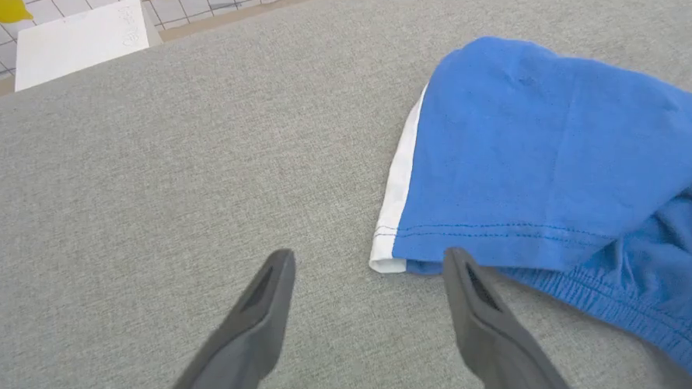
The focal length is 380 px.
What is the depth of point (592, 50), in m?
0.268
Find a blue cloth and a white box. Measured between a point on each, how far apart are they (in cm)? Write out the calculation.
Blue cloth: pixel (612, 188), depth ~ 16.8 cm
White box: pixel (72, 43), depth ~ 61.8 cm
Difference in the image plane ~ 65.9 cm
Depth difference = 61.8 - 16.8 = 45.0 cm
Total distance = sqrt(difference in the image plane**2 + depth difference**2) = sqrt(65.9**2 + 45.0**2) = 79.8 cm
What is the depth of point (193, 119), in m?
0.245
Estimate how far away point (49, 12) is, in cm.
62.7
